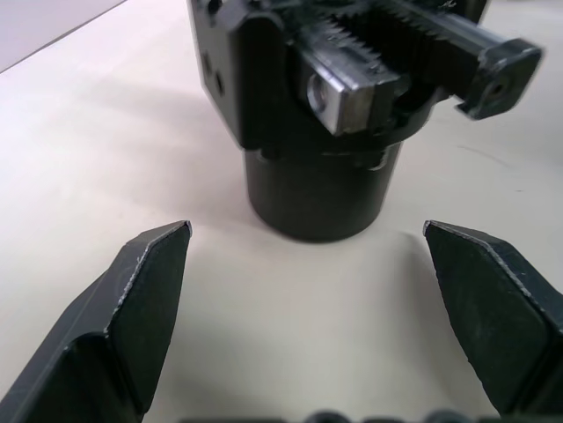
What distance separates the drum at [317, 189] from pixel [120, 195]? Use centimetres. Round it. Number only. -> 8
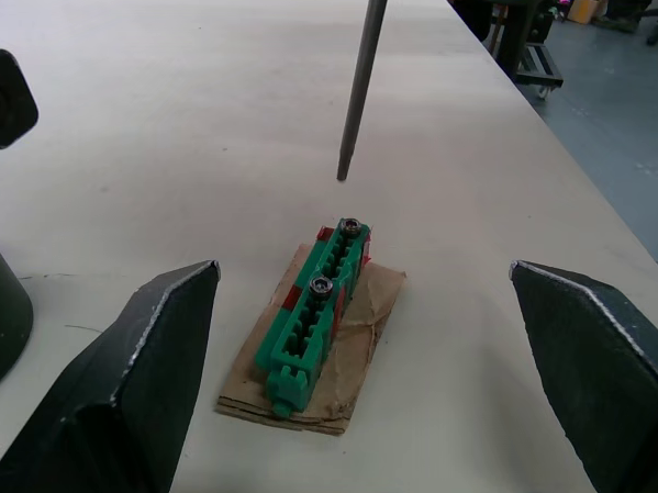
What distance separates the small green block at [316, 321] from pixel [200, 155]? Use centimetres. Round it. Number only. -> 10
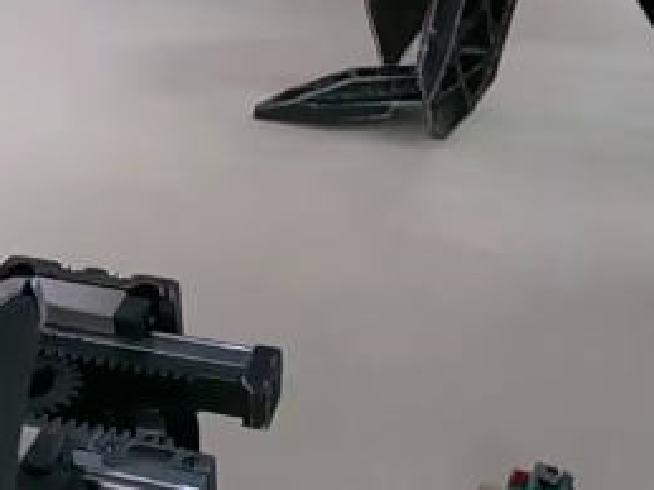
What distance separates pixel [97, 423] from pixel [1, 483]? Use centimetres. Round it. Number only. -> 9
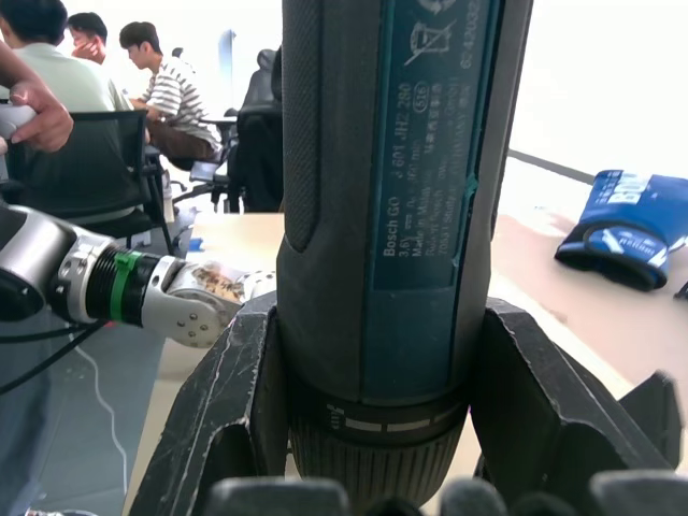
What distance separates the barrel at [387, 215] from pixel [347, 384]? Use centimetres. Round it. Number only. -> 3
